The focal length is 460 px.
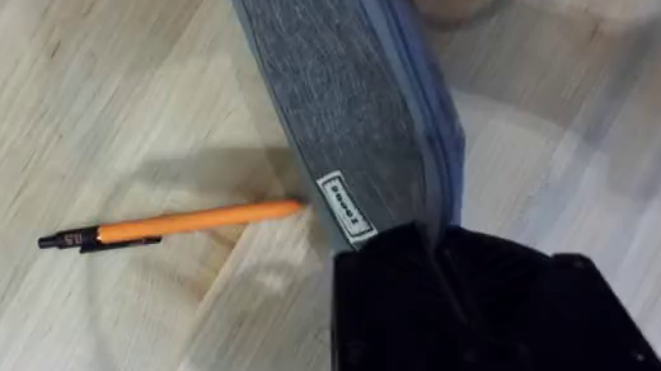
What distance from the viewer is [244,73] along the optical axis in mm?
274

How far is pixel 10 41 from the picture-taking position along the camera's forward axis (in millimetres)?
262

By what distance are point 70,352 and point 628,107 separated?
366 millimetres

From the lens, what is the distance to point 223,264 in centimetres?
26.7

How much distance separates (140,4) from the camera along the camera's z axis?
270 millimetres

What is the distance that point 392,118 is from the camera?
0.214m

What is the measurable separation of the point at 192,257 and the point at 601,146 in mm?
259

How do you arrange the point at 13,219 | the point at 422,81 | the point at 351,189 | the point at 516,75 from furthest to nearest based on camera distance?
the point at 516,75 → the point at 13,219 → the point at 351,189 → the point at 422,81

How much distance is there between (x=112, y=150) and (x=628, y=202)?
0.314 m

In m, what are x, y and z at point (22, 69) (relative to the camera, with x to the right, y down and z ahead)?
(-0.176, -0.066, 0.262)

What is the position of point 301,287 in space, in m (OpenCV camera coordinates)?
(-0.017, 0.060, 0.271)

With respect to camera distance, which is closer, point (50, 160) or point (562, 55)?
point (50, 160)

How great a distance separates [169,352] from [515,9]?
29.3 centimetres

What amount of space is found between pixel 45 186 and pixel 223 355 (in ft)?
0.459

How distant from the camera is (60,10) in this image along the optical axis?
0.266 metres

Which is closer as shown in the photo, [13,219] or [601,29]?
[13,219]

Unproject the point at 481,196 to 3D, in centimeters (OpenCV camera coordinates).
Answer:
(9.2, 0.7, 28.4)

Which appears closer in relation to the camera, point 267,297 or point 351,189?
point 351,189

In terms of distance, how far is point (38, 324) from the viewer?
0.839ft

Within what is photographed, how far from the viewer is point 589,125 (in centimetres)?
29.3

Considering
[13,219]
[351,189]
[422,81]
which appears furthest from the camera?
[13,219]

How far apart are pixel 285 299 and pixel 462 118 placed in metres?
0.152

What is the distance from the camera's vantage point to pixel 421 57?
0.203 m
